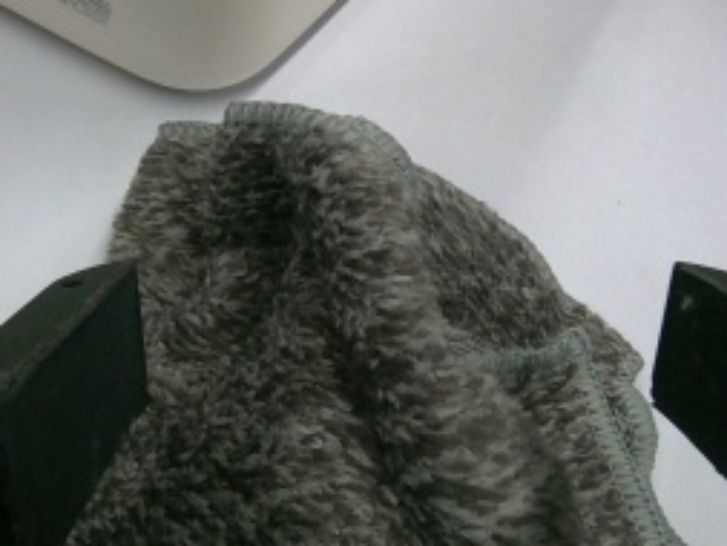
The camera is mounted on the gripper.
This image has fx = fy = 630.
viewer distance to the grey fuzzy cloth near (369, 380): 10 centimeters
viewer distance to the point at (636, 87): 24 centimeters
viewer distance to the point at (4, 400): 6 centimeters
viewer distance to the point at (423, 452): 10 centimeters
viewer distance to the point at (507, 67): 24 centimeters
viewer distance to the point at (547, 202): 21 centimeters
